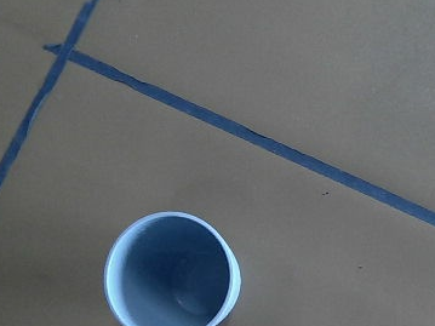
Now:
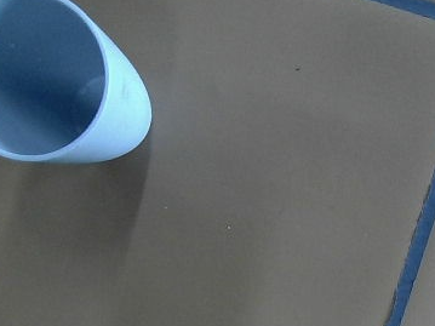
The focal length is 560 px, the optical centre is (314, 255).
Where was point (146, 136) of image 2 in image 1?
[232, 308]
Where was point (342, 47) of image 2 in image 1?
[398, 256]
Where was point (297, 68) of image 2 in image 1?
[360, 267]
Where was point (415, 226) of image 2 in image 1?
out of view
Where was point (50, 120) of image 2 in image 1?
[157, 288]
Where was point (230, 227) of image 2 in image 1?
out of view
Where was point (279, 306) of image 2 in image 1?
out of view
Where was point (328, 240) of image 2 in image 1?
out of view
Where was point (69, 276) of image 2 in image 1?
out of view
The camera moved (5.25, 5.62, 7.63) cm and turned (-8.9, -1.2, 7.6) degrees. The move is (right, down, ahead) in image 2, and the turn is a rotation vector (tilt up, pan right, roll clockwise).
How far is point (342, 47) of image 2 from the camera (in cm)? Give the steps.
Match in image 1: (398, 256)
Lens distortion: small
With the camera's turn undone = (398, 256) rotated by (8.9, 1.2, -7.6) degrees = (405, 156)
Parallax in y = 156 - 47 = 109 px
Pixels from centre = 156 - 255 = -99 px
Depth = (focal length * move down - pixels from centre * move ahead) / parallax = (560 * 5.62 - (-99) * 7.63) / 109 = (3147.2 - (-755.37)) / 109 = 3902.57 / 109 = 35.8 cm
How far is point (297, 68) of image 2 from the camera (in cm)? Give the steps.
Match in image 1: (360, 267)
Lens distortion: small
With the camera's turn undone = (360, 267) rotated by (8.9, 1.2, -7.6) degrees = (368, 173)
Parallax in y = 173 - 68 = 105 px
Pixels from centre = 173 - 255 = -82 px
Depth = (focal length * move down - pixels from centre * move ahead) / parallax = (560 * 5.62 - (-82) * 7.63) / 105 = (3147.2 - (-625.66)) / 105 = 3772.86 / 105 = 35.9 cm
